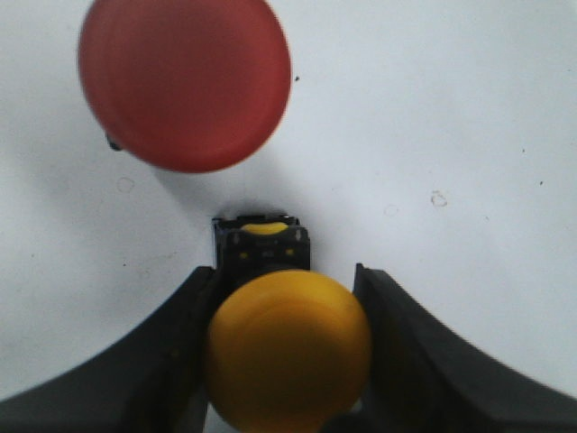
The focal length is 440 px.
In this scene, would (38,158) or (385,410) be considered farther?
(38,158)

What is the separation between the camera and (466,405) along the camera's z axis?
65mm

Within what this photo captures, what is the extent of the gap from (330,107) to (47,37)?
0.319 feet

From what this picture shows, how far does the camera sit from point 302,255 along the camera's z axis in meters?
0.128

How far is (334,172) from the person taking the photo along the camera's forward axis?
0.175 meters

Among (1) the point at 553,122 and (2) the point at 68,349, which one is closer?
(2) the point at 68,349

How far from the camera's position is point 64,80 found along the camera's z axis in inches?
5.52

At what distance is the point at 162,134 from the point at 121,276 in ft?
0.303

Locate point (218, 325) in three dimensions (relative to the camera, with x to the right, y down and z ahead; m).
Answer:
(-0.016, 0.029, 0.099)

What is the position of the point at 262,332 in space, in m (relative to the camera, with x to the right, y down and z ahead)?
(-0.006, 0.030, 0.096)

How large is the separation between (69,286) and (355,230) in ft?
0.354

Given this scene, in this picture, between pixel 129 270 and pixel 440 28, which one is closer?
pixel 129 270

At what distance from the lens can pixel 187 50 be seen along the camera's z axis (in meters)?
0.079

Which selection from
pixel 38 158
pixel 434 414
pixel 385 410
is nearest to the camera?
pixel 434 414

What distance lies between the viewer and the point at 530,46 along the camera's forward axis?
19.5cm

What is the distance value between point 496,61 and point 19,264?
0.199m

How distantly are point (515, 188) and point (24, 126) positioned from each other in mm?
198

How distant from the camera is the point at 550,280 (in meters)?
0.221

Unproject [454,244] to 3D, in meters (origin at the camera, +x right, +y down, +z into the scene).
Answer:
(0.074, 0.021, 0.199)

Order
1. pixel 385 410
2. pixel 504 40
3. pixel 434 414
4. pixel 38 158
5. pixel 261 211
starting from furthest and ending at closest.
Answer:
1. pixel 504 40
2. pixel 261 211
3. pixel 38 158
4. pixel 385 410
5. pixel 434 414

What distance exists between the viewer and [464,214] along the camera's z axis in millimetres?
198

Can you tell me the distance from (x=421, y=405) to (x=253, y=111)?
0.061m

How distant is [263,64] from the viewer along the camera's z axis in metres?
0.084
